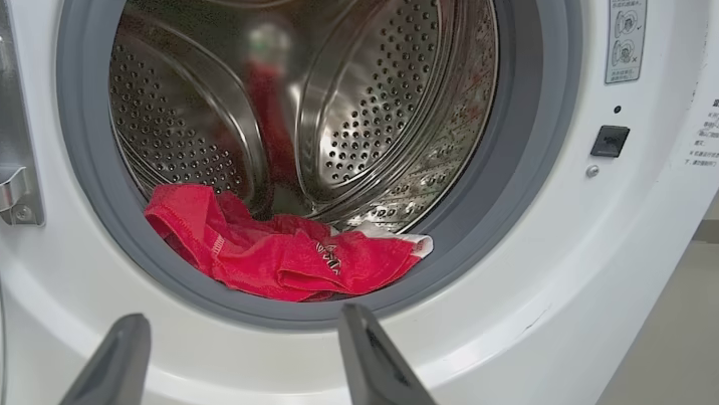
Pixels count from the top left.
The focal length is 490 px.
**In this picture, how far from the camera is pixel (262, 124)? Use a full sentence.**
In this image, the depth of pixel (262, 124) is roughly 25.3 inches.

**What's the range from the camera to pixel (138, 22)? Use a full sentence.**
The estimated depth of pixel (138, 22) from the camera is 20.6 inches.

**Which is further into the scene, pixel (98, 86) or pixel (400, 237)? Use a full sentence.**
Depth comparison of pixel (98, 86) and pixel (400, 237): the farther is pixel (400, 237).

